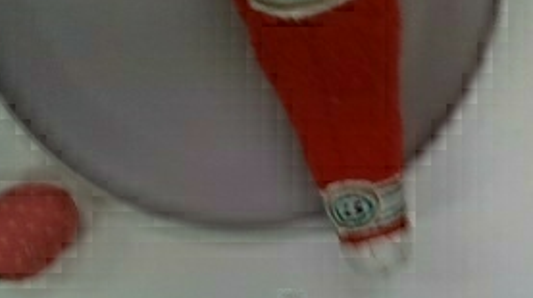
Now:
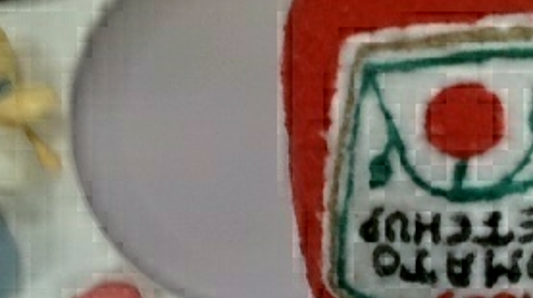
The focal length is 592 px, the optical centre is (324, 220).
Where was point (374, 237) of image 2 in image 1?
moved
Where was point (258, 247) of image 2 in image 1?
out of view
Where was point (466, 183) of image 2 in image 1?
out of view
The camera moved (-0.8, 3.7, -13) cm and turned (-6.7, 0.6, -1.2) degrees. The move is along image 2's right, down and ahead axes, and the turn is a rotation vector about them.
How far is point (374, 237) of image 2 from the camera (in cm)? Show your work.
Match in image 1: it moved, so can't triangulate
Depth by eye ≈ 12.7 cm
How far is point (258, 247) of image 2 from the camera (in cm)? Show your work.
Match in image 1: out of view, so can't triangulate
Depth by eye ≈ 41.3 cm
